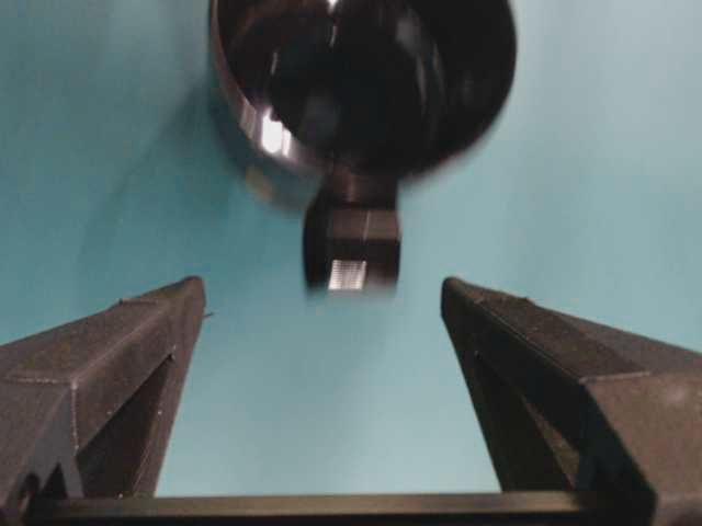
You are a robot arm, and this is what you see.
- how far away is the spot at pixel (359, 363) from the camera in this shot
Answer in cm. Reply in plain English.
- The camera is 21.7 centimetres from the spot at pixel (359, 363).
- What depth would a depth sensor at the camera report for the spot at pixel (207, 321) (cm)? Reply in plain English.
- Looks like 21.0 centimetres.
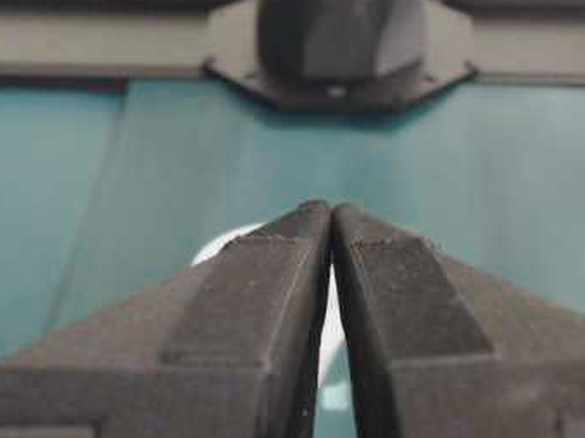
- how far away is the spot at pixel (233, 371) from the camera in this shot
Answer in cm. Reply in plain English.
- The camera is 9.5 centimetres from the spot at pixel (233, 371).
- What depth would a depth sensor at the camera report for the spot at pixel (553, 425) (cm)? Reply in plain English.
- Looks like 8.9 centimetres.
